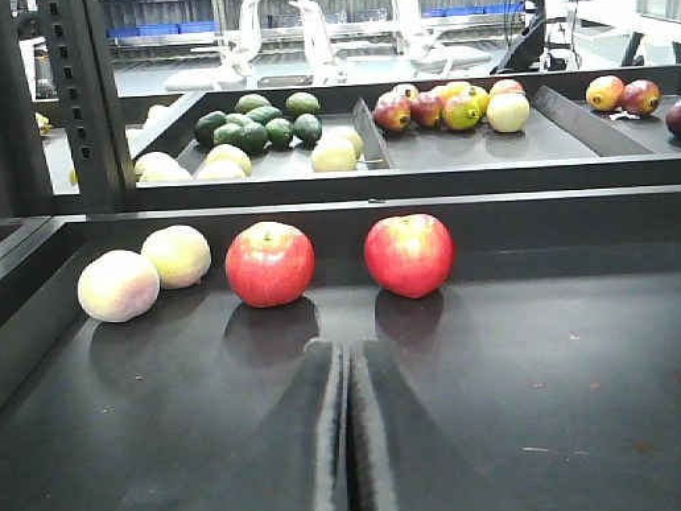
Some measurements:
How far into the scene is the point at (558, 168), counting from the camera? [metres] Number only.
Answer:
0.893
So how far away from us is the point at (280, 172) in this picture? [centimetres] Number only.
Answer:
115.3
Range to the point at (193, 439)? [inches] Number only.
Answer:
21.2
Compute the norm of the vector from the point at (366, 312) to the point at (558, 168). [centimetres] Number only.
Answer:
37.7
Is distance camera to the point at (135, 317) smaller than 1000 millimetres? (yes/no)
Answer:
Yes.
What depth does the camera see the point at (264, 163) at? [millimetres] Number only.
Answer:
1212
